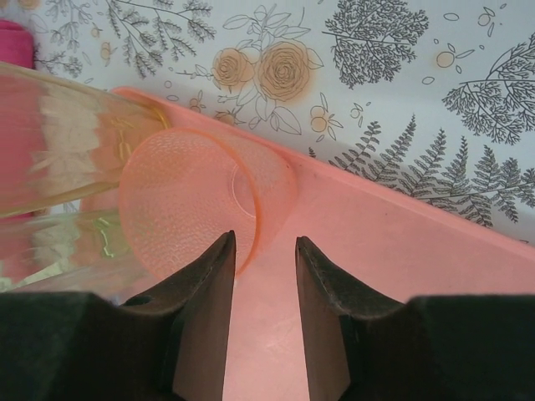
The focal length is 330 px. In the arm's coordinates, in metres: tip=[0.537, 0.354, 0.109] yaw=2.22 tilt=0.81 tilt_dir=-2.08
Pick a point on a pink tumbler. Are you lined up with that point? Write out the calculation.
Pink tumbler: pixel (187, 205)
Where the gripper would land, going straight down: (314, 210)
Error right in the picture ≈ -0.058 m
Error up in the picture ≈ 0.009 m
Picture right, in the arm's axes = (cos(yaw), sin(yaw)) = (cos(2.22), sin(2.22)) = (-0.605, 0.797)
Picture up, in the arm's axes = (-sin(yaw), cos(yaw)) = (-0.797, -0.605)
Move = error right × picture right + error up × picture up = -0.058 × (-0.605, 0.797) + 0.009 × (-0.797, -0.605) = (0.028, -0.052) m
Goal = tip + move = (0.537, 0.354) + (0.028, -0.052) = (0.565, 0.302) m
Length of the move = √(0.028² + (-0.052)²) = 0.059 m
Lined up (within 0.02 m)? 0.059 ≥ 0.02, so no
